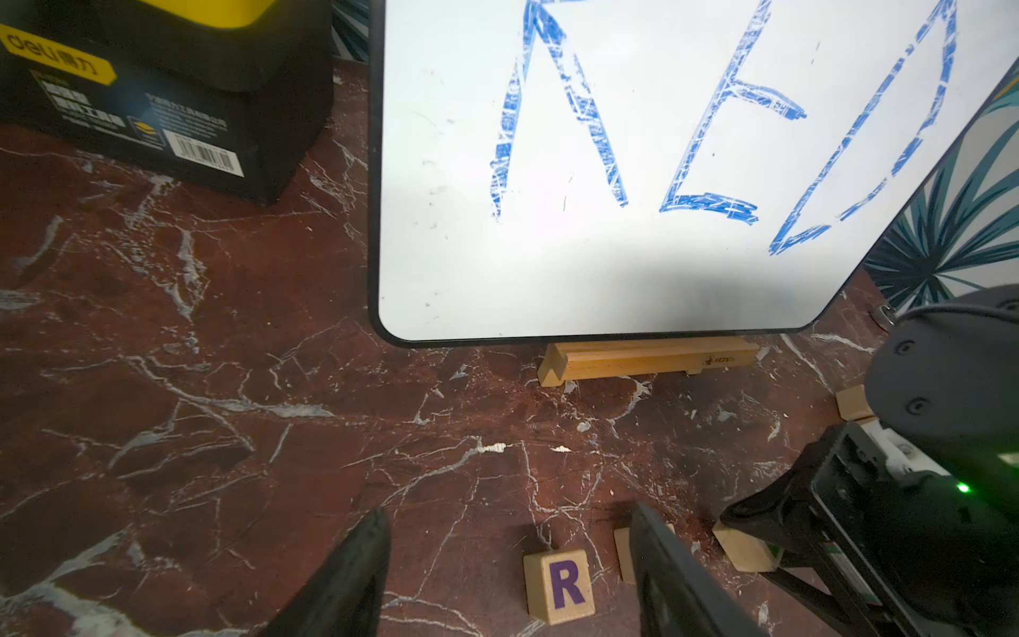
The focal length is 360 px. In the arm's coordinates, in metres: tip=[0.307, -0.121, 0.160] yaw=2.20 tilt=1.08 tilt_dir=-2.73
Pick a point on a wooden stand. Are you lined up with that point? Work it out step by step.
Wooden stand: at (645, 358)
Spot straight below the gripper: (418, 543)
Offset right in the picture: about 0.137 m
Offset up in the picture: about 0.107 m
Picture right, in the arm's axes = (cos(yaw), sin(yaw)) = (cos(2.20), sin(2.20)) = (-0.589, 0.808)
Picture up, in the arm's axes = (-sin(yaw), cos(yaw)) = (-0.808, -0.589)
Move = offset right * picture right + offset up * picture up = 0.137 * (-0.589, 0.808) + 0.107 * (-0.808, -0.589) = (-0.167, 0.048) m
Goal = tip + move = (0.307, -0.121) + (-0.167, 0.048) = (0.140, -0.073) m
Distance to move = sqrt((-0.167)^2 + 0.048^2) = 0.174 m
Lined up (within 0.02 m)? 0.174 >= 0.02, so no
